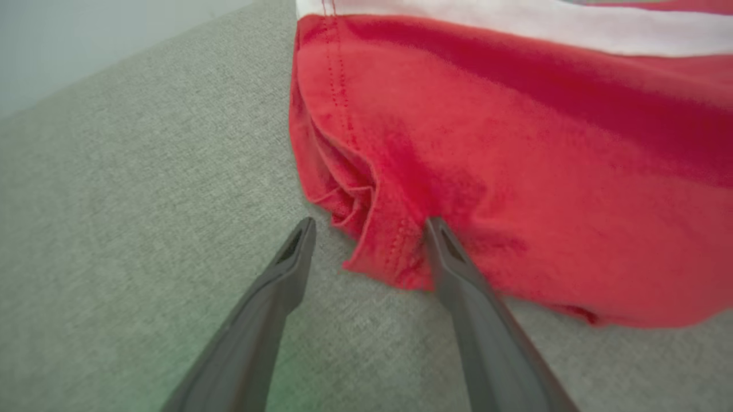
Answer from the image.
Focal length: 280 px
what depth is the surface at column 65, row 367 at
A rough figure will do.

8 centimetres

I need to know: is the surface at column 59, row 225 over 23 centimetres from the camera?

no

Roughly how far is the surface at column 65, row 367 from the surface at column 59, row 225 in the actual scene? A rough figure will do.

6 centimetres

